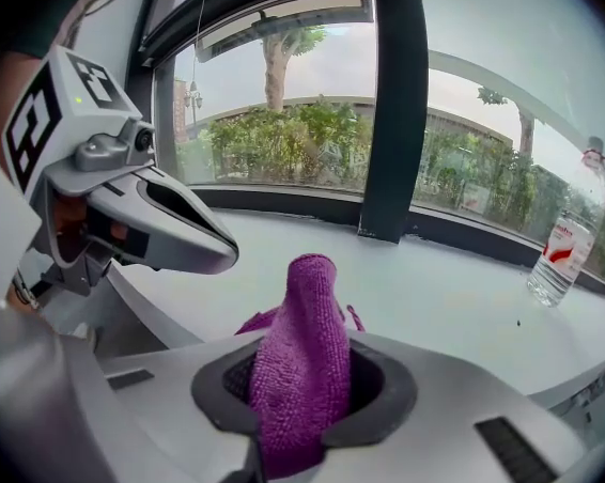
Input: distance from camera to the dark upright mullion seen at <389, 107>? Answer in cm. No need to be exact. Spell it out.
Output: eighteen centimetres
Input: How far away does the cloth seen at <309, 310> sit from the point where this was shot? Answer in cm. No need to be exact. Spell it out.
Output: eight centimetres
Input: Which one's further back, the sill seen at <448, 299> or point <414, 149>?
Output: point <414, 149>
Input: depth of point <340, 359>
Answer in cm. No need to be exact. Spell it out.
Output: six centimetres
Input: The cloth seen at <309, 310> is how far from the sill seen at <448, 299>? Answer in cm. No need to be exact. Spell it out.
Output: twenty centimetres
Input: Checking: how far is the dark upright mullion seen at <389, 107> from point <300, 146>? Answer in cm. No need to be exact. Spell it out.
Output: twenty-five centimetres
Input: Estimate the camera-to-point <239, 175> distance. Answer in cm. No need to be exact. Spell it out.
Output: forty-eight centimetres
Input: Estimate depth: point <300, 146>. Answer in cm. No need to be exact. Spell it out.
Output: thirty-eight centimetres
